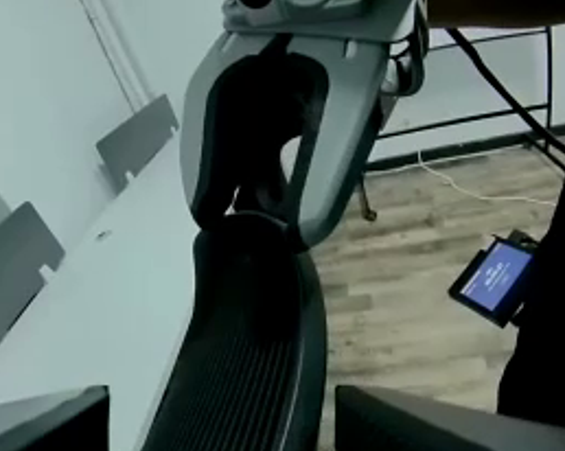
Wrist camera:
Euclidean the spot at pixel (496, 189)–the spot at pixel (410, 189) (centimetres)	54.2
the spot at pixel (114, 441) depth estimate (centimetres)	45.1
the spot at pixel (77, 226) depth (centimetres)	118.5
